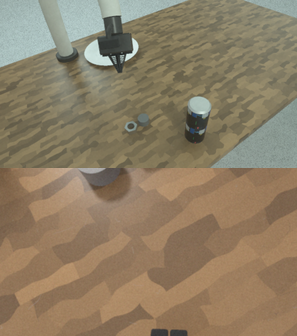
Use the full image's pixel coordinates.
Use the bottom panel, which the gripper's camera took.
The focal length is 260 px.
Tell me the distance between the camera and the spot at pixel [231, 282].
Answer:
0.186 m.
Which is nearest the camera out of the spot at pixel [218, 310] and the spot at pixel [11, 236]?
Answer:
The spot at pixel [218, 310].
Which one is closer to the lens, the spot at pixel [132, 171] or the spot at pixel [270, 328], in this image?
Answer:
The spot at pixel [270, 328].
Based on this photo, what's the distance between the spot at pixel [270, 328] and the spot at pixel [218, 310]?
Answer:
0.036 m.
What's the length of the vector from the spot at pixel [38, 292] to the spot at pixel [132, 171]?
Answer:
0.121 m.
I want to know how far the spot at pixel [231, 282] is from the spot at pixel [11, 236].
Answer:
0.177 m.
